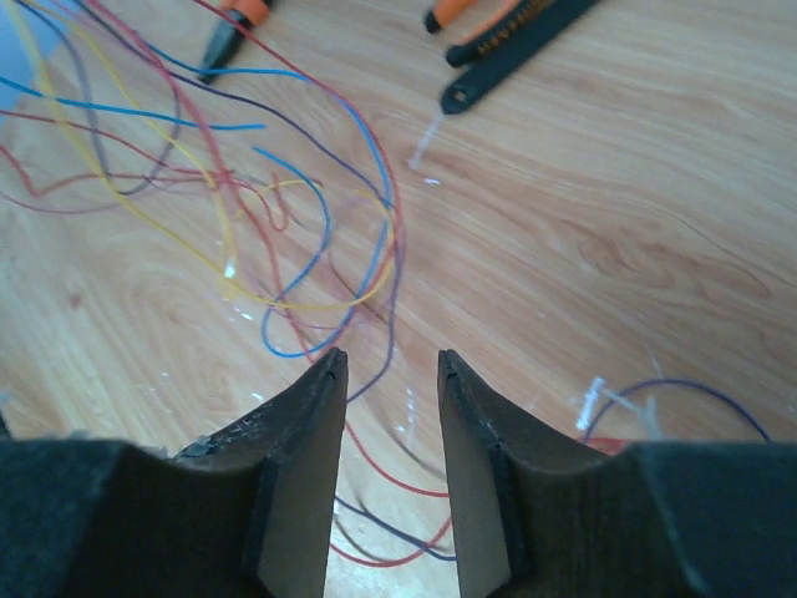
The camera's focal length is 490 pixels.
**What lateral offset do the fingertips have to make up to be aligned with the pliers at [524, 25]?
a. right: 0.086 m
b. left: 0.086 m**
a.

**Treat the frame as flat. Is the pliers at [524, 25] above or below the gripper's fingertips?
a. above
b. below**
a.

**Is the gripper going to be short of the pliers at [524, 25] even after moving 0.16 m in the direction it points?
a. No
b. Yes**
b.

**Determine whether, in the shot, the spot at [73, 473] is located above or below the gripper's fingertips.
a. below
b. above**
a.

